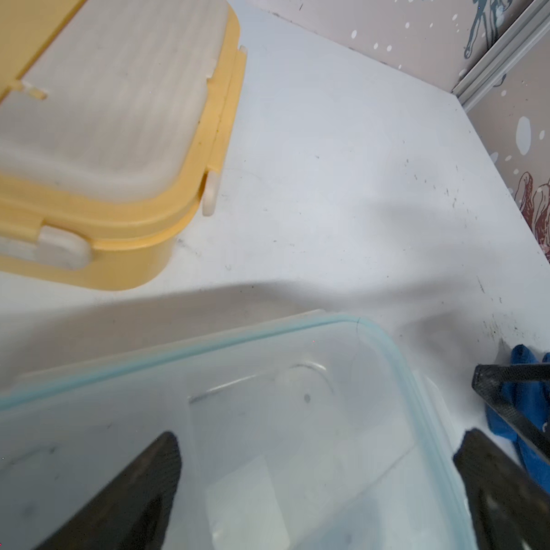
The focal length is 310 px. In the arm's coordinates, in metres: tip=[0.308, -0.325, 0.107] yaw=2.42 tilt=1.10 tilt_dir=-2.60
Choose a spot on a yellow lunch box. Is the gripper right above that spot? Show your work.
Yellow lunch box: at (69, 119)
Spot straight below the gripper: (227, 454)
Error right in the picture ≈ -0.095 m
Error up in the picture ≈ 0.093 m
Picture right, in the arm's axes = (cos(yaw), sin(yaw)) = (cos(2.42), sin(2.42)) = (-0.751, 0.661)
Picture up, in the arm's axes = (-sin(yaw), cos(yaw)) = (-0.661, -0.751)
Move = error right * picture right + error up * picture up = -0.095 * (-0.751, 0.661) + 0.093 * (-0.661, -0.751) = (0.010, -0.133) m
Target = tip + move = (0.308, -0.325) + (0.010, -0.133) = (0.318, -0.458) m
Distance to move = sqrt(0.010^2 + (-0.133)^2) = 0.133 m
Lined up (within 0.02 m)? 0.133 >= 0.02, so no
